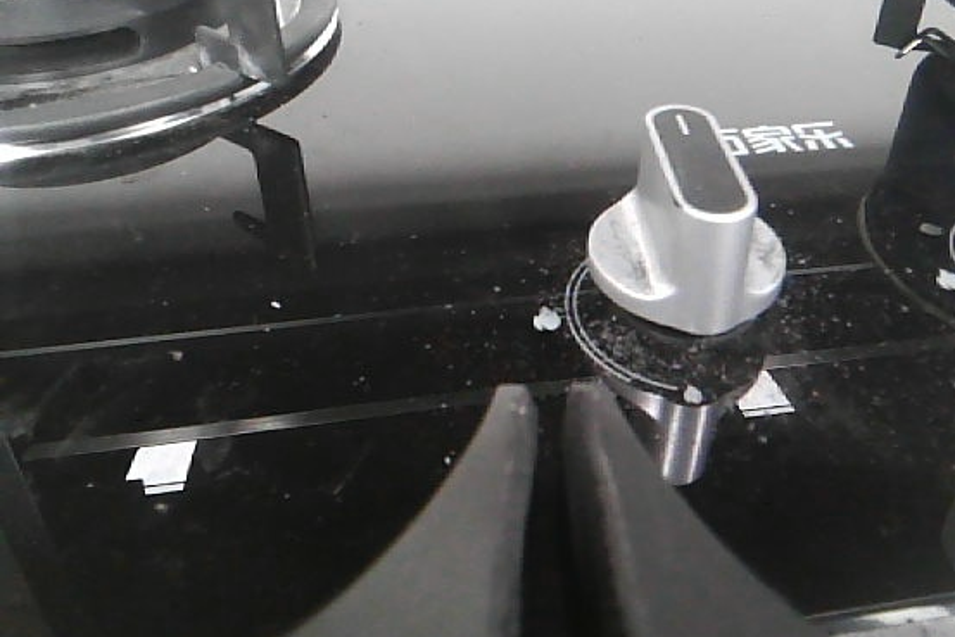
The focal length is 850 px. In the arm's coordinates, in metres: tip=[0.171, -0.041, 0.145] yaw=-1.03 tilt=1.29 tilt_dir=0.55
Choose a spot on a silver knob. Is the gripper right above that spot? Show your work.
Silver knob: pixel (693, 227)
Going straight down, the gripper lands at: (547, 595)
Offset right in the image ≈ 0.027 m
Offset up in the image ≈ 0.053 m
Image right, in the arm's axes = (cos(yaw), sin(yaw)) = (cos(-1.03), sin(-1.03)) = (0.515, -0.857)
Image up, in the arm's axes = (-sin(yaw), cos(yaw)) = (0.857, 0.515)
Move = offset right × image right + offset up × image up = 0.027 × (0.515, -0.857) + 0.053 × (0.857, 0.515) = (0.059, 0.004) m
Goal = tip + move = (0.171, -0.041) + (0.059, 0.004) = (0.230, -0.037) m
Length of the move = √(0.059² + 0.004²) = 0.059 m
Lined up (within 0.02 m)? 0.059 ≥ 0.02, so no
